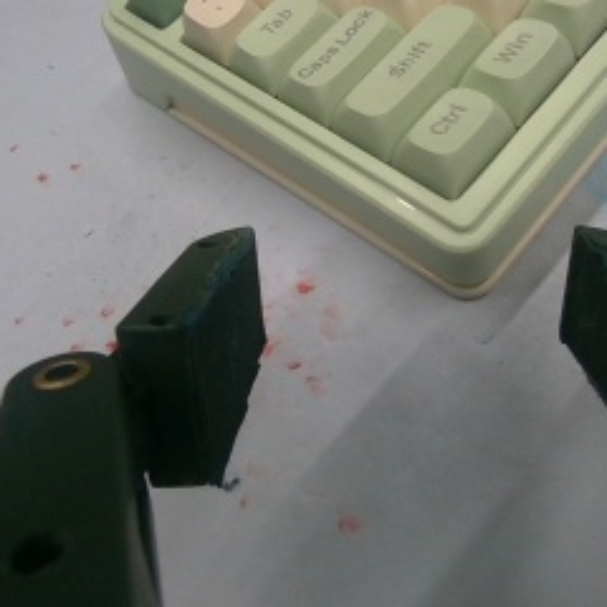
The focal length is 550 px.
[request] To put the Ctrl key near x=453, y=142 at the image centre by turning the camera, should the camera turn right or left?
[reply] right
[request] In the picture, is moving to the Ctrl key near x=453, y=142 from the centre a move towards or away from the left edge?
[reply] away from
